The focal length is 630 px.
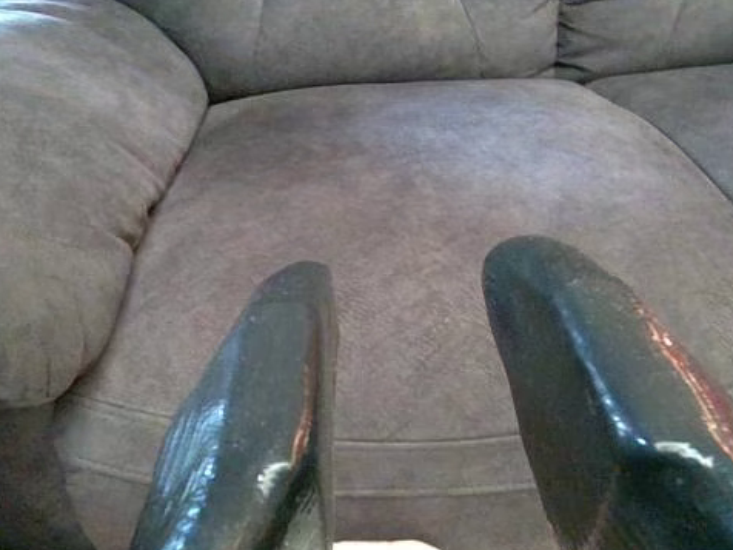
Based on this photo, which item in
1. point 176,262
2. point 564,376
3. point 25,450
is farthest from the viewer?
point 176,262

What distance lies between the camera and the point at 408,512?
402 mm

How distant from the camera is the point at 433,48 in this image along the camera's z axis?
0.752 meters

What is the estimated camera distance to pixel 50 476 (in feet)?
1.256

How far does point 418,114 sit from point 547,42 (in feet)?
0.918

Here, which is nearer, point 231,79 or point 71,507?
point 71,507

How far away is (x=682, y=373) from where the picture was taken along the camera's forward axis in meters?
0.062

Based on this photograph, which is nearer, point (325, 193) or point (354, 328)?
point (354, 328)

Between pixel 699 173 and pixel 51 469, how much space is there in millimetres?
557

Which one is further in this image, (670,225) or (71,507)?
(670,225)

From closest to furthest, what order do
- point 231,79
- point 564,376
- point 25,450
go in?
point 564,376 < point 25,450 < point 231,79

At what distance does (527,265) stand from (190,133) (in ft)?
1.988

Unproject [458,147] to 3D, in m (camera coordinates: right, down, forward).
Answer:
(0.080, -0.112, 0.550)

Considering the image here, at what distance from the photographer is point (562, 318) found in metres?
0.071

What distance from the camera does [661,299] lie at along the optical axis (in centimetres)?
42.6

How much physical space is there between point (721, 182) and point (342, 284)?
35.0 cm

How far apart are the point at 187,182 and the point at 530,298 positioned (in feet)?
1.641

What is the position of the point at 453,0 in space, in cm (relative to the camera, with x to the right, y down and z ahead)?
(10.3, -32.6, 74.8)

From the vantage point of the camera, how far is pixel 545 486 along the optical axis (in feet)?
0.271

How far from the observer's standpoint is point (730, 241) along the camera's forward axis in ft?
1.548

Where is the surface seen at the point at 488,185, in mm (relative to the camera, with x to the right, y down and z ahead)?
(96, -71, 495)

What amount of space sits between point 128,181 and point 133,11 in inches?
13.49

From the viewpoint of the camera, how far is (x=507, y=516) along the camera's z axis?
0.416 metres
